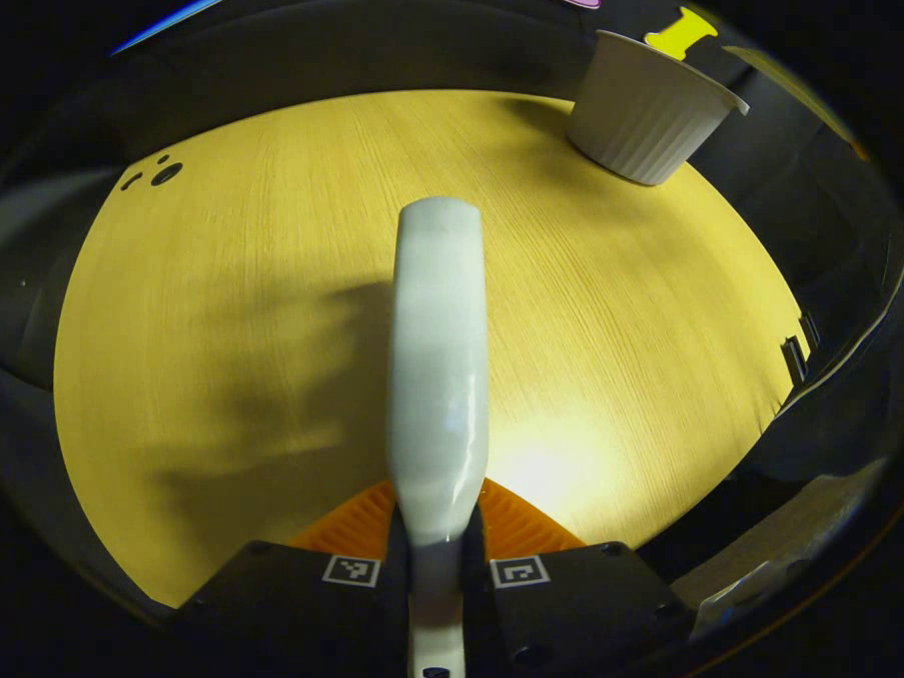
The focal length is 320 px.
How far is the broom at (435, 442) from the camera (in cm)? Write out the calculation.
Physical span ≈ 3.4 cm
Edges: (387, 442), (488, 442)
Apparent span = 488 - 387 = 101 px
Distance from the camera = focal length × physical span / apparent span = 320 × 3.4 / 101 = 10.8 cm
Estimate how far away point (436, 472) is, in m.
0.10
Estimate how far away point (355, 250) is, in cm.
24.2
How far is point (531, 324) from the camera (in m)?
0.23
